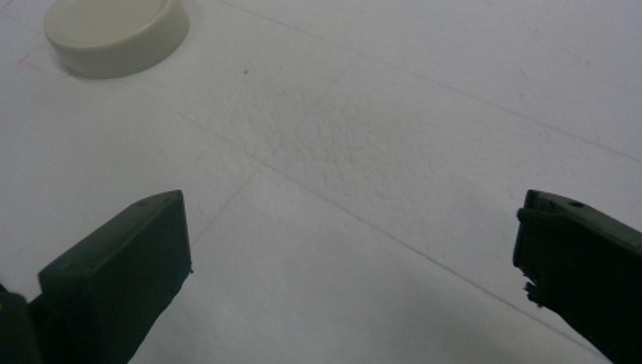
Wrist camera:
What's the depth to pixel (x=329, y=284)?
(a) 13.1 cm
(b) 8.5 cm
a
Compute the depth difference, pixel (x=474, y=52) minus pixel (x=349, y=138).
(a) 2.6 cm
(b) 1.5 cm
a
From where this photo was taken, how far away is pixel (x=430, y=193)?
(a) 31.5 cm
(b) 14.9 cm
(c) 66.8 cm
b
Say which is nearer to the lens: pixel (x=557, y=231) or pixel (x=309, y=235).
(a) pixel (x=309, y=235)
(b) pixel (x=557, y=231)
b
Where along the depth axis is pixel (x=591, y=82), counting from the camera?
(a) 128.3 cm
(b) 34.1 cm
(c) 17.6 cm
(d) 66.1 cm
c
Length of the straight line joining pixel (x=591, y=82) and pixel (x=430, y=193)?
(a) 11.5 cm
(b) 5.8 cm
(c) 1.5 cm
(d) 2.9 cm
a
